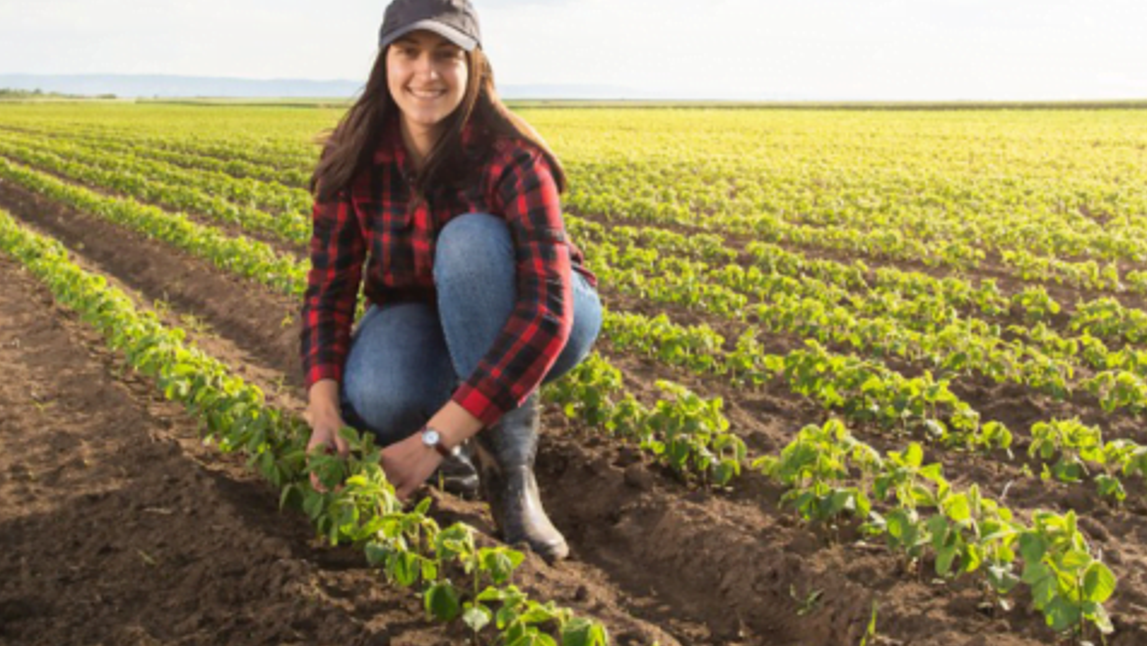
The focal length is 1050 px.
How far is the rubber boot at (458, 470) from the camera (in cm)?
451.6
